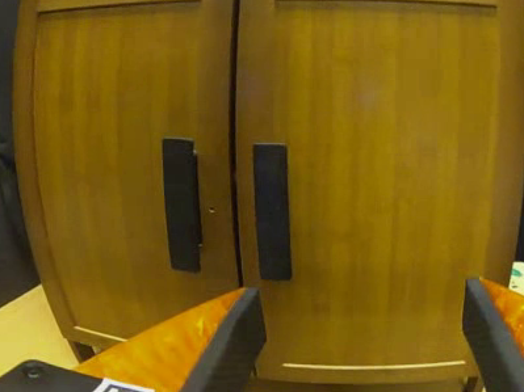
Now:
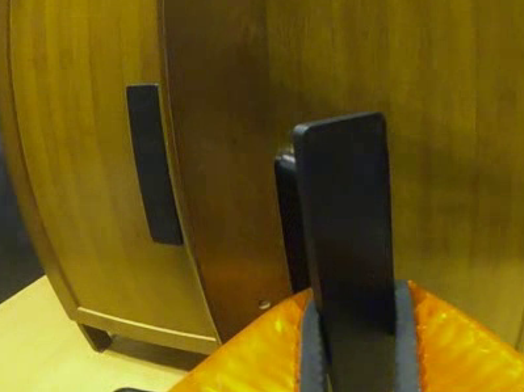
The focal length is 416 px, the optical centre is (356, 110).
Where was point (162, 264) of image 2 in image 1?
[173, 291]
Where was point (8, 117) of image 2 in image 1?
[26, 148]
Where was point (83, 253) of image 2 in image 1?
[89, 277]
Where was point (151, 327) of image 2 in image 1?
hidden
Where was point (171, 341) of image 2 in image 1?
hidden
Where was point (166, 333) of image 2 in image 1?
hidden
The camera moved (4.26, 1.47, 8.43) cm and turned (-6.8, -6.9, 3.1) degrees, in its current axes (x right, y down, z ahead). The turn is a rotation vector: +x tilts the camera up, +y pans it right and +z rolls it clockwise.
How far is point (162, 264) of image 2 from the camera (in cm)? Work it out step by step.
Match in image 1: (173, 291)
Lens distortion: too large to triangulate
Estimated depth ~ 35.8 cm
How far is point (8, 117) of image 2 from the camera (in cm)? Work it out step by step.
Match in image 1: (26, 148)
Lens distortion: too large to triangulate
Estimated depth ~ 33.3 cm
